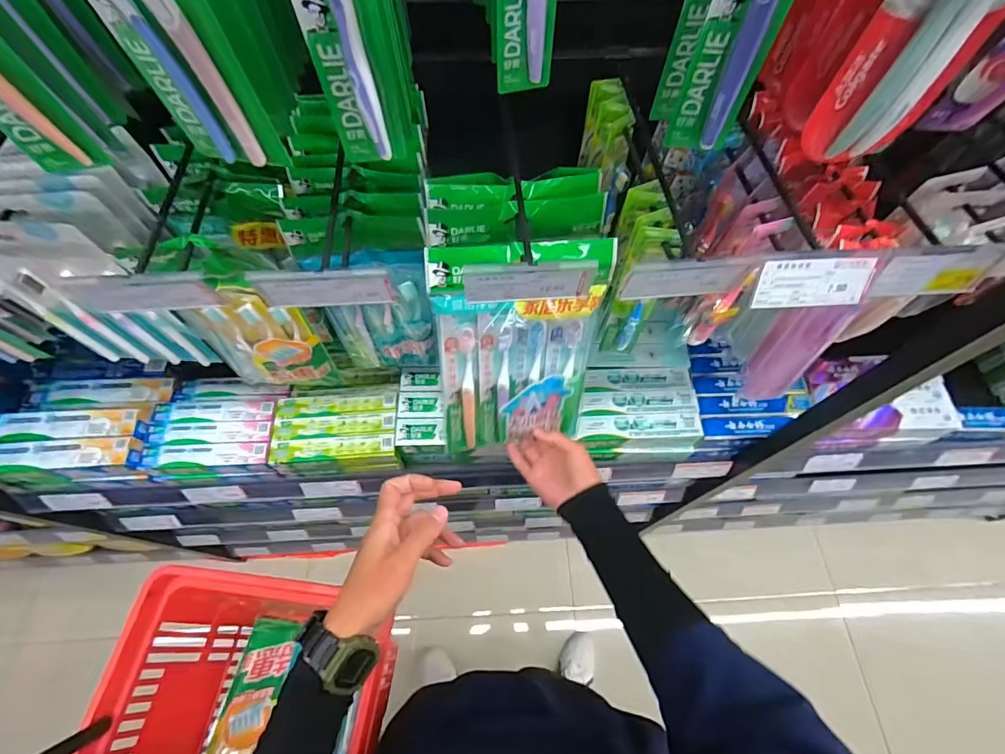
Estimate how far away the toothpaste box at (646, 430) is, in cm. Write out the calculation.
Endpoints: (576, 434), (702, 428)
True size ≈ 19.6 cm
Apparent size = √((702 − 576)² + (434 − 428)²) = 126 px
Focal length ≈ 470 px
Distance from the camera = focal length × true size / apparent size = 470 × 19.6 / 126 = 73.1 cm
